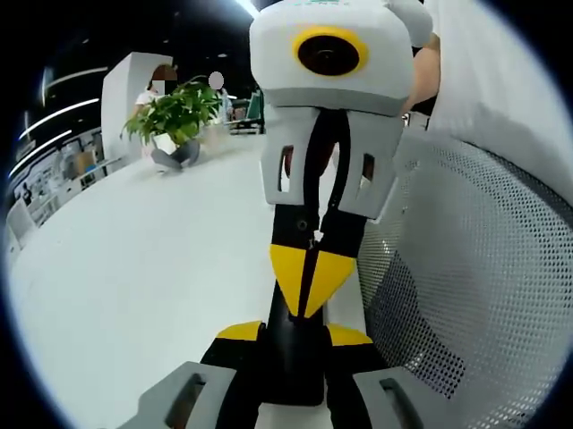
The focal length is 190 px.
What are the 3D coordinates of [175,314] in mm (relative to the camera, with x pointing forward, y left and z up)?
(126, 102, -72)

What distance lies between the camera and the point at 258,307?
144 mm

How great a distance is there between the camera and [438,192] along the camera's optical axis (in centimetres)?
13.1

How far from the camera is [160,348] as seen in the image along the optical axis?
3.79 inches

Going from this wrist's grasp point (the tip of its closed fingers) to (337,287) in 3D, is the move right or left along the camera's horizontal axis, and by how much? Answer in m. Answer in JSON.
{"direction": "right", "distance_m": 0.027}

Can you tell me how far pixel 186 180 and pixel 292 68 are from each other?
0.427 m

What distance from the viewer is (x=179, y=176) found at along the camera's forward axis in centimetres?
43.0

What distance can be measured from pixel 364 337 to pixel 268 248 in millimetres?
145

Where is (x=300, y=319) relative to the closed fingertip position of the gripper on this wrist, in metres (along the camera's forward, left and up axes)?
(-0.006, -0.005, -0.010)

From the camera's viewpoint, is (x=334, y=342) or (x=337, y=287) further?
(x=337, y=287)

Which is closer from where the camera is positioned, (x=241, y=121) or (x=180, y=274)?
(x=180, y=274)

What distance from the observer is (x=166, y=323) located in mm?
116

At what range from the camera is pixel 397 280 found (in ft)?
0.475

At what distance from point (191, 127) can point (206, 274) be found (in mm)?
553

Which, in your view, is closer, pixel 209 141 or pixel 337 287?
pixel 337 287

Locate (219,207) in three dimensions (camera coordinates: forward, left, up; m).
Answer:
(0.283, 0.121, 0.035)

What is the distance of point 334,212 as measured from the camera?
0.101m

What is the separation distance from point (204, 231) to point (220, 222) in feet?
0.086

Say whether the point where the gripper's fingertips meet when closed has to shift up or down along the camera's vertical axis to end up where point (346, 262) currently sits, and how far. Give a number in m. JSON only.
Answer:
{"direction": "up", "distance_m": 0.032}

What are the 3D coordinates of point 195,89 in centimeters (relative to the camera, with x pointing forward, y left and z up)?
(46.8, 36.2, 50.5)

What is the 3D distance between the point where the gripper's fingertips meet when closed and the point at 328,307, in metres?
0.039

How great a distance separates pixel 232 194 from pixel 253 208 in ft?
0.248

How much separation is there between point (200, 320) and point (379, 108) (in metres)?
0.188

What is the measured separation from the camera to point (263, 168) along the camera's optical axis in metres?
0.105

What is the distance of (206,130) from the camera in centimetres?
52.5

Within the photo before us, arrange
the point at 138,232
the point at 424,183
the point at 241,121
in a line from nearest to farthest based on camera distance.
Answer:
the point at 424,183 → the point at 138,232 → the point at 241,121

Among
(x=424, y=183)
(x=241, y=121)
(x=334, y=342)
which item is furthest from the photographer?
(x=241, y=121)
